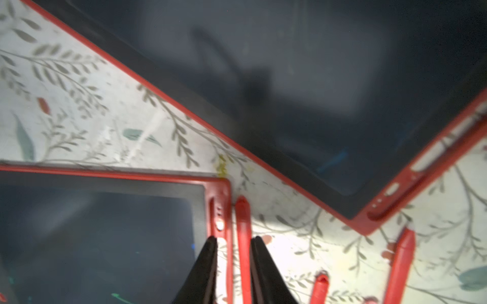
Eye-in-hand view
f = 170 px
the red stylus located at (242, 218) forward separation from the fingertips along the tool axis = 1.4 cm
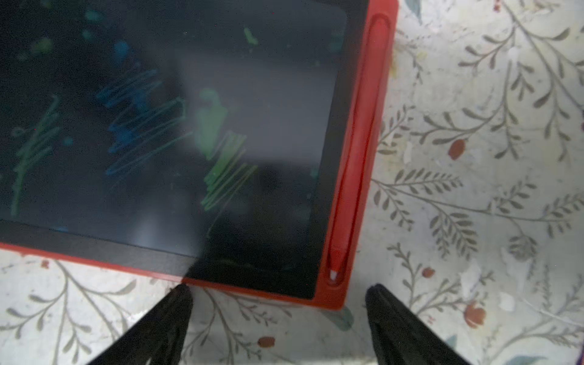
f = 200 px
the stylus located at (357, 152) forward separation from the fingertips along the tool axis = 3.1 cm
